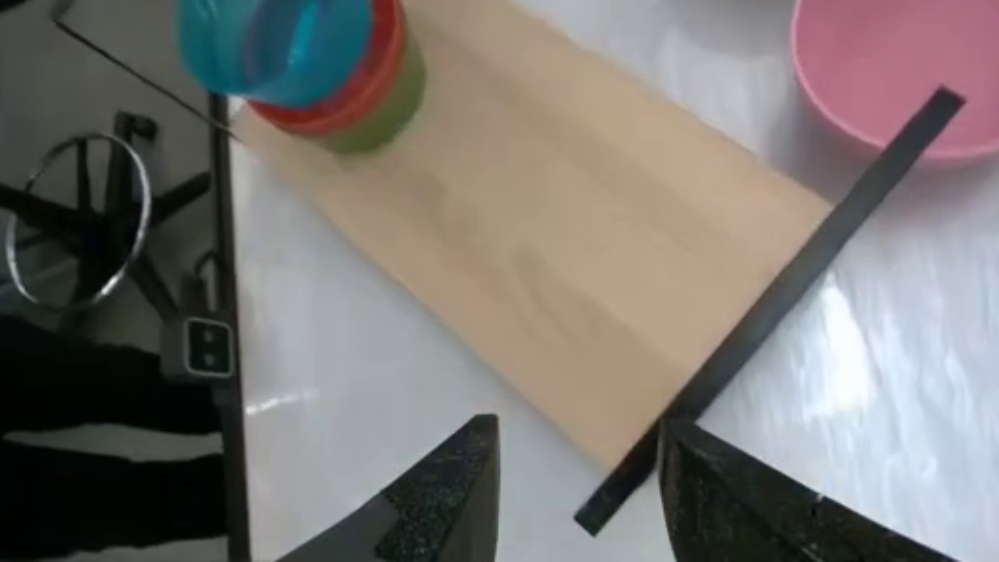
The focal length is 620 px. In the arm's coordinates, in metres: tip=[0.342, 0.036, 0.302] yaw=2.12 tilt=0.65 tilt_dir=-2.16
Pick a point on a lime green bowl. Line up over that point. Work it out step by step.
Lime green bowl: pixel (372, 121)
Where the gripper would land: (686, 468)
Gap right in the picture ≈ -0.181 m
Gap up in the picture ≈ 0.223 m
Picture right, in the arm's axes = (cos(yaw), sin(yaw)) = (cos(2.12), sin(2.12)) = (-0.522, 0.853)
Picture up, in the arm's axes = (-sin(yaw), cos(yaw)) = (-0.853, -0.522)
Move = gap right × picture right + gap up × picture up = -0.181 × (-0.522, 0.853) + 0.223 × (-0.853, -0.522) = (-0.096, -0.271) m
Target = tip + move = (0.342, 0.036) + (-0.096, -0.271) = (0.246, -0.235) m
Length of the move = √((-0.096)² + (-0.271)²) = 0.288 m
Lined up before moving (within 0.02 m)? 0.288 ≥ 0.02, so no
